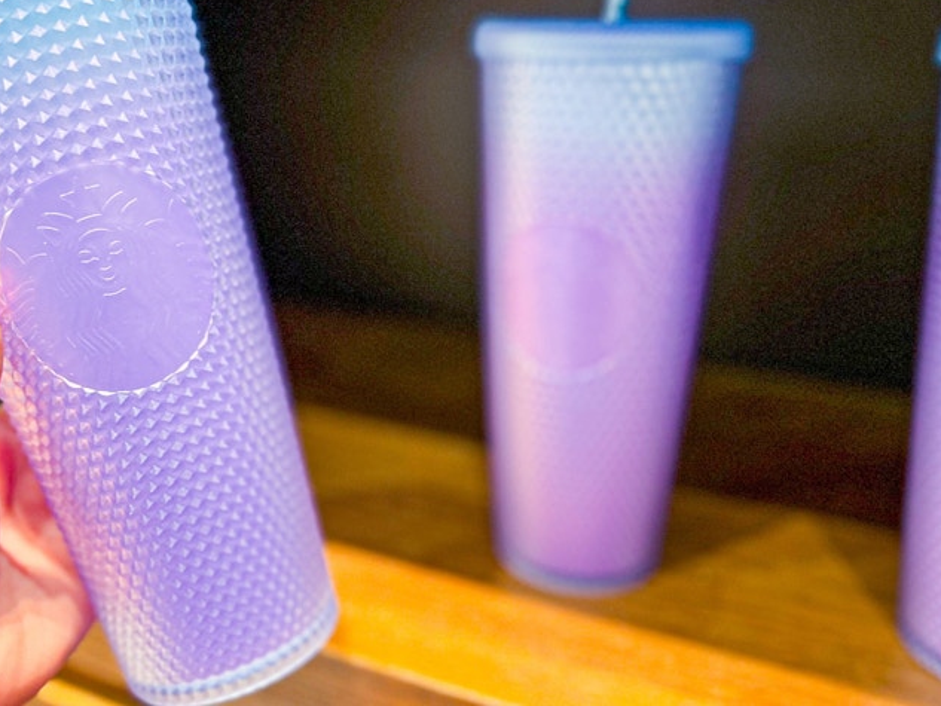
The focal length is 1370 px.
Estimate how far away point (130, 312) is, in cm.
39.7
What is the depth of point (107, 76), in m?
0.389
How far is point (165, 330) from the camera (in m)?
0.404
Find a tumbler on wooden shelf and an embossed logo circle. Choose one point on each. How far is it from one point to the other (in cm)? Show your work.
Tumbler on wooden shelf: pixel (599, 272), depth ≈ 48.9 cm
Embossed logo circle: pixel (106, 277), depth ≈ 39.2 cm
Offset in the image plane ≈ 15.7 cm
Depth offset = 48.9 − 39.2 = 9.7 cm
Straight-line distance = √(offset in the image plane² + depth offset²) = √(15.7² + 9.7²) = 18.5 cm
